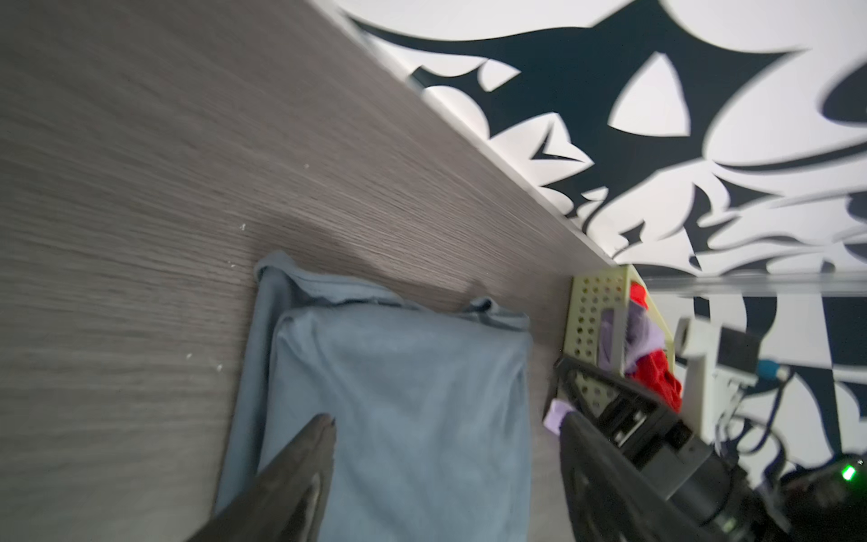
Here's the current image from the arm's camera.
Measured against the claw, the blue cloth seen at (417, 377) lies left.
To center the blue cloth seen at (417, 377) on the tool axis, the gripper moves 1.8cm to the left and 9.7cm down.
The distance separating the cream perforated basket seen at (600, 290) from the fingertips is 42.1cm.
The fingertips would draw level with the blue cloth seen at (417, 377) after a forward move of 11.5cm.
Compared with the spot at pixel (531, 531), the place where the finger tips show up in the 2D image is higher.
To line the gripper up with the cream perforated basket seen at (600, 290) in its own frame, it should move 23.6cm to the right and 14.9cm down.
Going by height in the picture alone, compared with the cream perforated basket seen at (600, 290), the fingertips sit lower.
